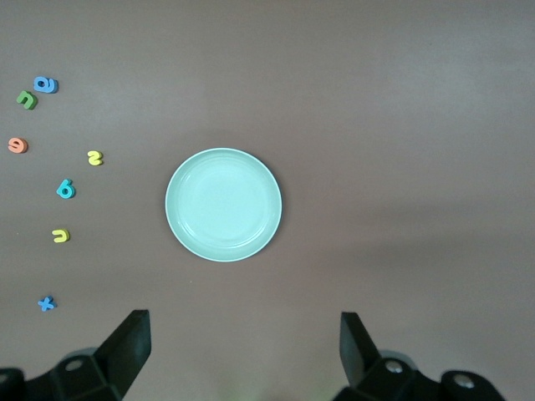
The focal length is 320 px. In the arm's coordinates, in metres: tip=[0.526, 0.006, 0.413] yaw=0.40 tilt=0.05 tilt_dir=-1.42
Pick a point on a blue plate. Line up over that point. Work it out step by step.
Blue plate: at (223, 202)
Going straight down, the gripper lands at: (263, 199)
Error right in the image ≈ -0.070 m
Error up in the image ≈ -0.006 m
Image right, in the arm's axes = (cos(yaw), sin(yaw)) = (cos(0.40), sin(0.40)) = (0.921, 0.389)
Image up, in the arm's axes = (-sin(yaw), cos(yaw)) = (-0.389, 0.921)
Move = error right × image right + error up × image up = -0.070 × (0.921, 0.389) + (-0.006) × (-0.389, 0.921) = (-0.062, -0.033) m
Target = tip + move = (0.526, 0.006) + (-0.062, -0.033) = (0.464, -0.027) m
Distance to move = √((-0.062)² + (-0.033)²) = 0.070 m
Lined up before moving (within 0.02 m)? 0.070 ≥ 0.02, so no
